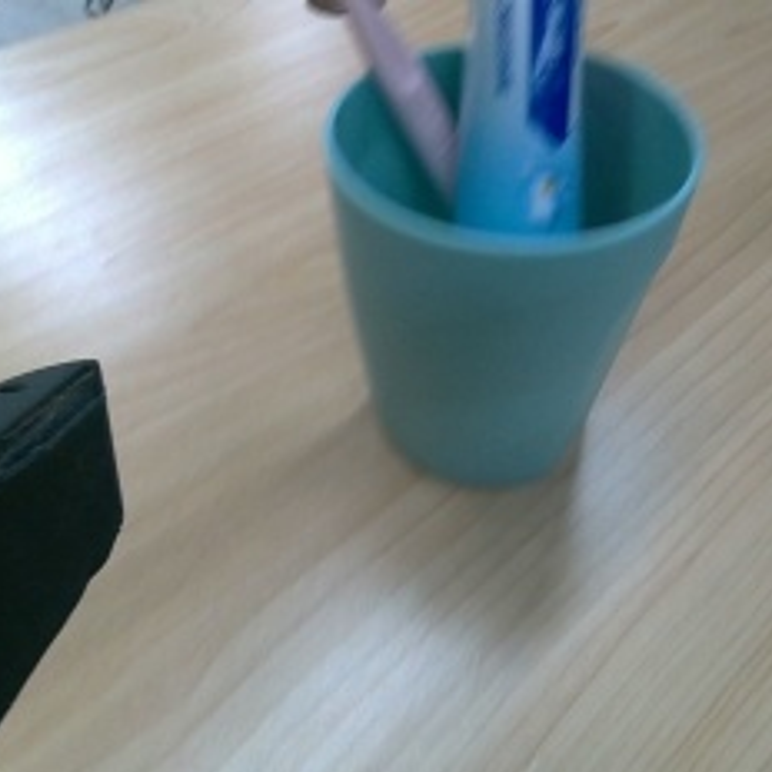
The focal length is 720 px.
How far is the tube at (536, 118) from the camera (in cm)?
16.8
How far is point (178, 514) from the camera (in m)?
0.218
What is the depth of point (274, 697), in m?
0.184
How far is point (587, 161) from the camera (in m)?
0.201
